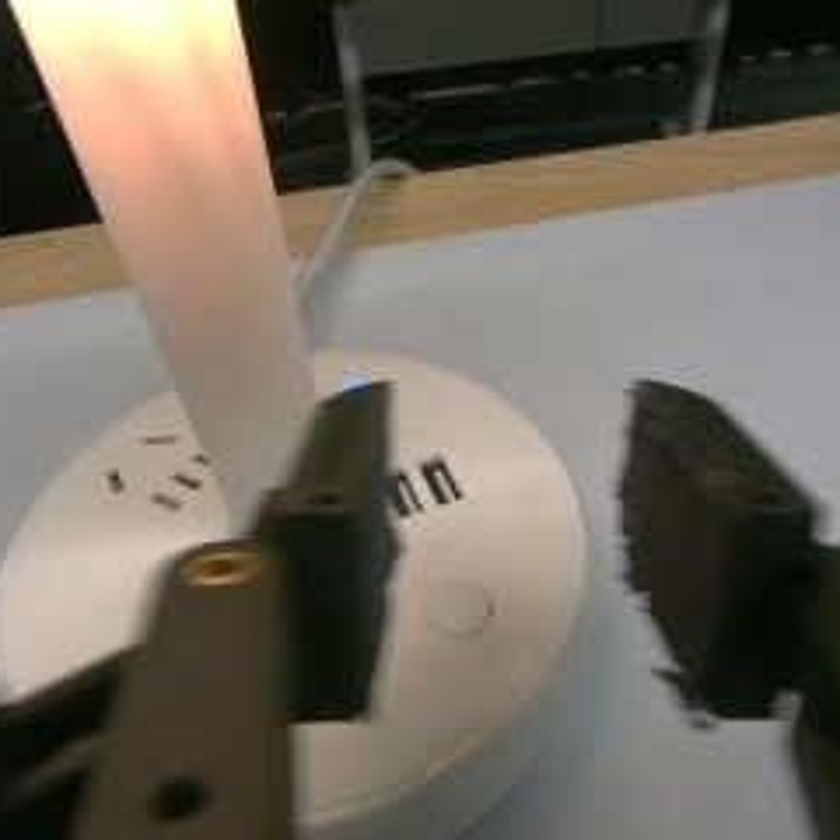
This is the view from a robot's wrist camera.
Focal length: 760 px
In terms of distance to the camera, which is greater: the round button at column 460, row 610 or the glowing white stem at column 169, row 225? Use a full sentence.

Looking at the round button at column 460, row 610 and the glowing white stem at column 169, row 225, the one further back is the round button.

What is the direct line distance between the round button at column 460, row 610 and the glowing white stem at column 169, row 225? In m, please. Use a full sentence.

Measured point to point, the round button at column 460, row 610 and the glowing white stem at column 169, row 225 are 0.081 m apart.

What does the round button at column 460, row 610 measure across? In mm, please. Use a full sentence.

The round button at column 460, row 610 is roughly 12 mm across.

